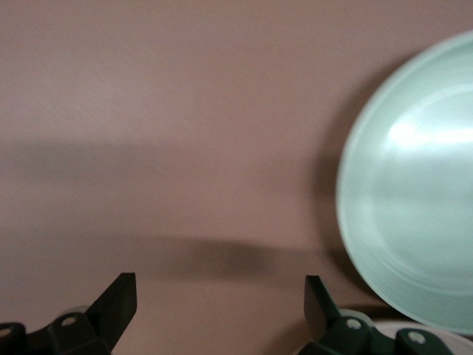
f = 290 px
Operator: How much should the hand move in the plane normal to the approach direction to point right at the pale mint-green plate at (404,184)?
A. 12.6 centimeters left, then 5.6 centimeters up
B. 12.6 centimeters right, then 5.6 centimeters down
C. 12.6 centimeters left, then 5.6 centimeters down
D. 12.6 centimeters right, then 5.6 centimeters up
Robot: D
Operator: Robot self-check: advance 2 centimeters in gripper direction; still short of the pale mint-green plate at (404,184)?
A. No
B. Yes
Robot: B
